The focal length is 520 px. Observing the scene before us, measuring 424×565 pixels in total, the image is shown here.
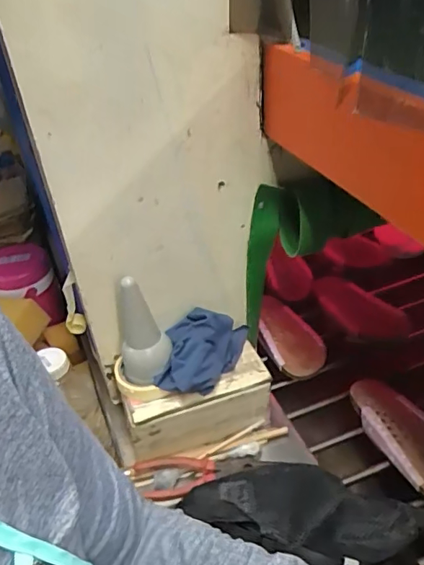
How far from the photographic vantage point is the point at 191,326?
69.0cm

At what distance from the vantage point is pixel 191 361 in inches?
26.18

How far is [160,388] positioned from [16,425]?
438mm

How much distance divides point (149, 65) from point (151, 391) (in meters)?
0.383

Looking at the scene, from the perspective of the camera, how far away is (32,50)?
482mm

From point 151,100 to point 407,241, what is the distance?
2.339 ft

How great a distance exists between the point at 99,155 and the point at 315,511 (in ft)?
1.455

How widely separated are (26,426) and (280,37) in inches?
18.96

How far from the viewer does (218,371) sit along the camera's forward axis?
69.4 cm

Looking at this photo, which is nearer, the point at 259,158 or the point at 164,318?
the point at 259,158

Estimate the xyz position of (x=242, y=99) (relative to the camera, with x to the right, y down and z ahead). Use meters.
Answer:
(0.034, -0.203, 0.586)

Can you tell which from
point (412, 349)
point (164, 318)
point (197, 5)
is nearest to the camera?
point (197, 5)

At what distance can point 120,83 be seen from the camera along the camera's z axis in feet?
1.740

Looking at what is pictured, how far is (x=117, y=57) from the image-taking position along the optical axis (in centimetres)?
51.6

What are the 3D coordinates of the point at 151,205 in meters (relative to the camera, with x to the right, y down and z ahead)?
(-0.072, -0.091, 0.617)

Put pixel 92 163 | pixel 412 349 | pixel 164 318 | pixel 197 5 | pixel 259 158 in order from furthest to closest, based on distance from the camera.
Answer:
1. pixel 412 349
2. pixel 164 318
3. pixel 259 158
4. pixel 92 163
5. pixel 197 5

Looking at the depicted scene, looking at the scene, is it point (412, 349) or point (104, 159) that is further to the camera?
point (412, 349)

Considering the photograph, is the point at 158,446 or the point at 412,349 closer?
the point at 158,446

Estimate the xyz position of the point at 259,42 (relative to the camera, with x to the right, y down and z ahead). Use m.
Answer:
(0.049, -0.250, 0.556)

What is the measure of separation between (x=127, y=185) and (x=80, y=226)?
0.242ft

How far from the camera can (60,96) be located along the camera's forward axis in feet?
1.684

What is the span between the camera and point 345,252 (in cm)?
110.7

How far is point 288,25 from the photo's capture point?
0.535m
